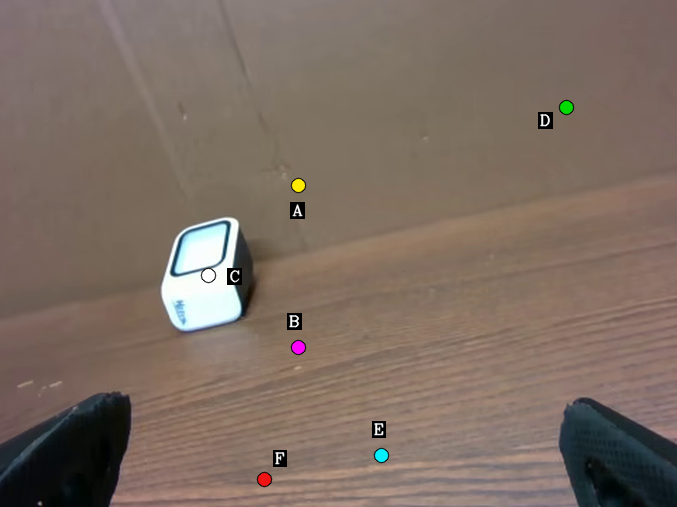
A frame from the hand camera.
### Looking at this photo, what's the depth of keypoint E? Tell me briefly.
315 millimeters from the camera.

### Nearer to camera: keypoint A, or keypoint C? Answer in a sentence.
That would be keypoint C.

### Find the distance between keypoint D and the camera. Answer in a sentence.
It's roughly 545 millimeters from the lens.

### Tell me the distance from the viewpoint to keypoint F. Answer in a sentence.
Its depth is about 325 millimeters.

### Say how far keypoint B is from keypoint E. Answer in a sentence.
The distance is about 167 millimeters.

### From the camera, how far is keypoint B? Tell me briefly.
Approximately 460 millimeters.

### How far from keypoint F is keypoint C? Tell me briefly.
Roughly 263 millimeters in a straight line.

